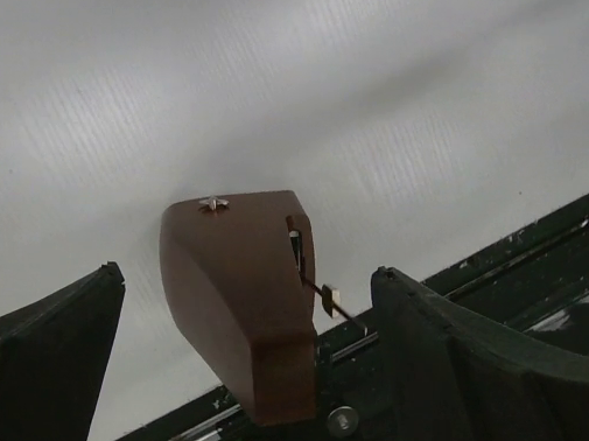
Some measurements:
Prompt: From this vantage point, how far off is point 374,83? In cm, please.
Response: 36.6 cm

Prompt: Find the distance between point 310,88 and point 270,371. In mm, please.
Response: 242 mm

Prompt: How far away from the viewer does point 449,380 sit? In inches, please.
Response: 3.6 in

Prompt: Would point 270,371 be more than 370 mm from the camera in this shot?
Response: No

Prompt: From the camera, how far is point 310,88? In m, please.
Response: 0.355 m

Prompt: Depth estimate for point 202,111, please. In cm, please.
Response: 33.9 cm

